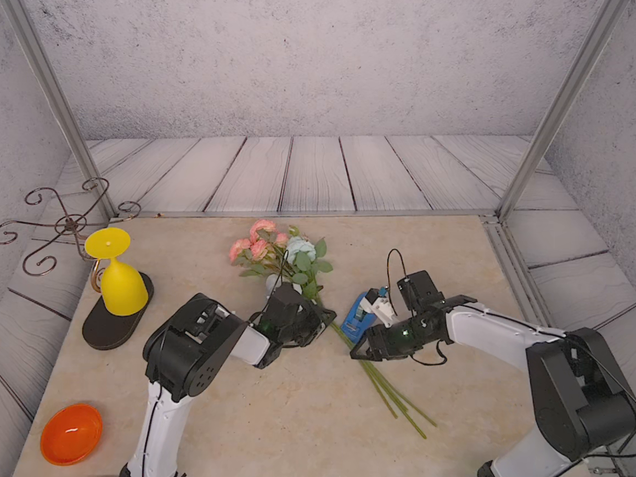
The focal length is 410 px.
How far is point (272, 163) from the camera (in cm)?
114.1
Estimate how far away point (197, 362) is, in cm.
55.2
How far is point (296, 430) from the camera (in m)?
0.843
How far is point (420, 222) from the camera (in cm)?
122.6
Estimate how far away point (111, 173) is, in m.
1.162
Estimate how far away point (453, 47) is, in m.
0.911
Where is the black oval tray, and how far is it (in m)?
(91, 320), 0.992 m
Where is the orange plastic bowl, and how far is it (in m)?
(72, 433), 0.815 m
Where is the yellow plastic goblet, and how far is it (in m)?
(124, 292), 0.781 m
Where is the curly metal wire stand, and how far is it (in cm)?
(74, 224), 78.3 cm
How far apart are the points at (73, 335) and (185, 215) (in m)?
0.459
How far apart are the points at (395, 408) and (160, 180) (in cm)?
85.0
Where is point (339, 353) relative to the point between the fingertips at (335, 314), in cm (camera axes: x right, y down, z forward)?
0.3, 7.9, -4.7
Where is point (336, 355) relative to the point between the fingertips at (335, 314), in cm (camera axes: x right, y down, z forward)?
-0.3, 8.5, -4.8
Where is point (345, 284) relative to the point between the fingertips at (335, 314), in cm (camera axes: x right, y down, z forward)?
3.7, -6.5, 8.6
